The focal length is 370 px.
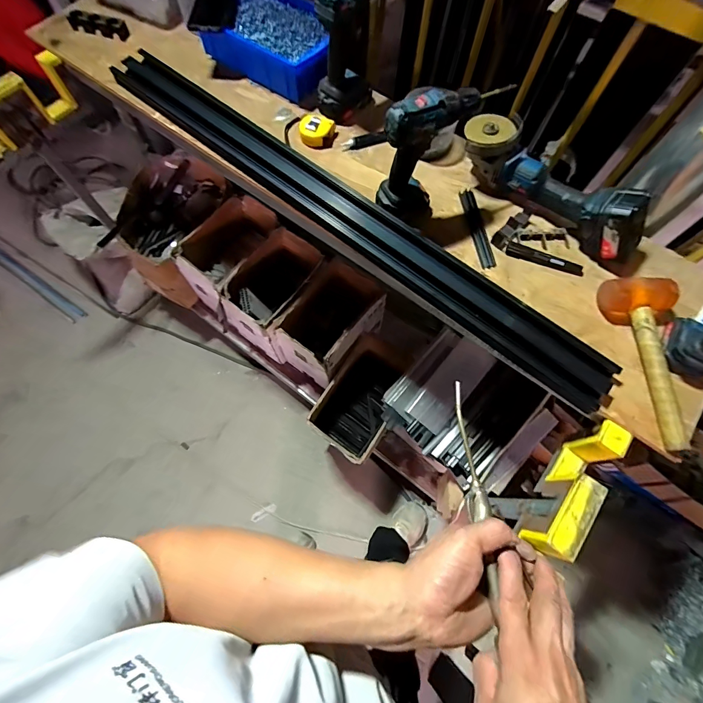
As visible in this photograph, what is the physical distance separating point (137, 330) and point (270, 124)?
3.699ft

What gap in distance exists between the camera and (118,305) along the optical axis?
162.6 centimetres

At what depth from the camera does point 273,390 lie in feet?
5.05

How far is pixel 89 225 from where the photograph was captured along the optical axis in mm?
1540

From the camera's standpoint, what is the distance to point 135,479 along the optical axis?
4.461ft

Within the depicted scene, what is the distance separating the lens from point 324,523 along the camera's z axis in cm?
135.6

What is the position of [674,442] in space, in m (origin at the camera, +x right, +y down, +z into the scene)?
(0.496, 0.140, 0.571)

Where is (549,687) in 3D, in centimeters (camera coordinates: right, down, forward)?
(14.8, 25.2, 27.8)

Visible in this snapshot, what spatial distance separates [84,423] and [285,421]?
0.79 m

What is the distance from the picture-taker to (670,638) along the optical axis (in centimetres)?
125.5

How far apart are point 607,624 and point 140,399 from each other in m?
1.89

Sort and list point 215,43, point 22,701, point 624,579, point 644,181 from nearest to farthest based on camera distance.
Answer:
point 22,701 → point 644,181 → point 215,43 → point 624,579

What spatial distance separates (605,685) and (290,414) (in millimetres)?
1383

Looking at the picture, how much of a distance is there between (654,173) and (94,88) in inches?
49.07

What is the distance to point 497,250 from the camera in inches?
27.62

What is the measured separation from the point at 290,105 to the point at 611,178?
0.78 meters

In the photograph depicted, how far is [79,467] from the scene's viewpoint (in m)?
1.46

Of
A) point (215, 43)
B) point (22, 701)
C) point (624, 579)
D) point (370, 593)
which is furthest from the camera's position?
point (624, 579)

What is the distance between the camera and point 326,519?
1360mm

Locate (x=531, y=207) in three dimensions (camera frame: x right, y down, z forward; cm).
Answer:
(34.5, -27.7, 71.2)

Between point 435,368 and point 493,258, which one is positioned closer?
point 493,258

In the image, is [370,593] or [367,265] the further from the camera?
[367,265]

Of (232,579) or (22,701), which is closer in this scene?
(22,701)
